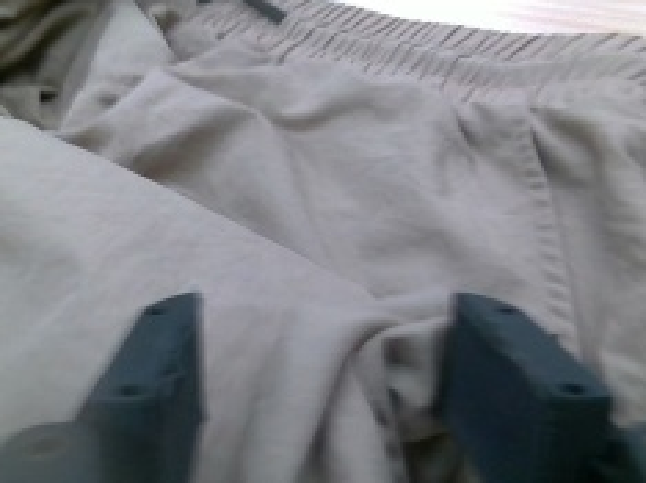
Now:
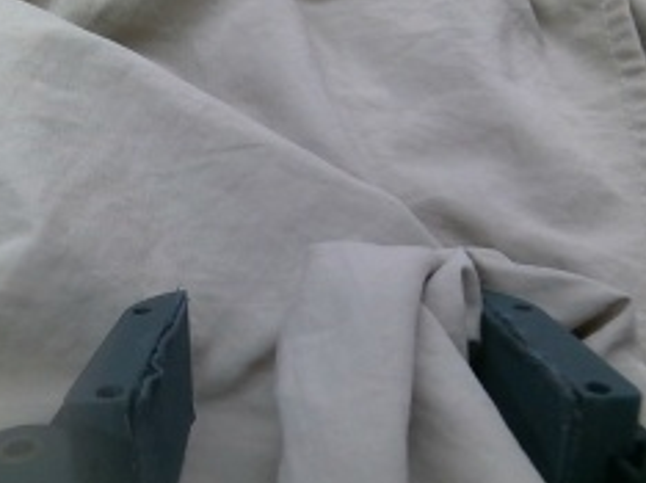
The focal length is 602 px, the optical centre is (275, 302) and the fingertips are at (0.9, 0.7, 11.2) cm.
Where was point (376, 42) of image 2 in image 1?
[347, 164]
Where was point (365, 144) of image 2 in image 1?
[340, 247]
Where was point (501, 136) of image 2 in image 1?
[437, 238]
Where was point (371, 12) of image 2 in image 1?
[342, 140]
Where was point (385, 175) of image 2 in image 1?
[354, 270]
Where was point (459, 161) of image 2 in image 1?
[408, 258]
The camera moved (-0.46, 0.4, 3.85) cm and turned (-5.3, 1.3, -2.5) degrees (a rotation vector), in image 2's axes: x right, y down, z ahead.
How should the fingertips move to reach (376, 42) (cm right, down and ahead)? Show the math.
In image 1: (347, 164)
Lens distortion: small
With the camera's turn undone = (347, 164) rotated by (5.3, -1.3, 2.5) degrees = (342, 107)
Disparity in y = 107 - 42 = 65 px
Pixels from centre = 107 - 302 = -195 px
Depth = (focal length × move down - pixels from centre × move ahead) / disparity = (602 × 0.4 - (-195) × 3.85) / 65 = (240.8 - (-750.75)) / 65 = 991.55 / 65 = 15.3 cm
Right of the camera = (x - centre x) × depth / focal length = (376 - 275) × 15.3 / 602 = 2.6 cm
Down from the camera = (y - centre y) × depth / focal length = (42 - 302) × 15.3 / 602 = -6.6 cm
Offset = (right, down, depth) - fingertips = (2.6, -6.6, 15.3) - (0.9, 0.7, 11.2) = (1.7, -7.3, 4.1) cm
Between the fingers? no
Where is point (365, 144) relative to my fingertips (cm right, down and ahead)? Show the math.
In image 1: (340, 247)
Lens distortion: small
With the camera's turn undone = (340, 247) rotated by (5.3, -1.3, 2.5) degrees = (331, 193)
Disparity in y = 193 - 144 = 49 px
Pixels from centre = 193 - 302 = -109 px
Depth = (focal length × move down - pixels from centre × move ahead) / disparity = (602 × 0.4 - (-109) × 3.85) / 49 = (240.8 - (-419.65)) / 49 = 660.45 / 49 = 13.5 cm
Right of the camera = (x - centre x) × depth / focal length = (365 - 275) × 13.5 / 602 = 2.0 cm
Down from the camera = (y - centre y) × depth / focal length = (144 - 302) × 13.5 / 602 = -3.5 cm
Offset = (right, down, depth) - fingertips = (2.0, -3.5, 13.5) - (0.9, 0.7, 11.2) = (1.1, -4.2, 2.3) cm
Between the fingers? no
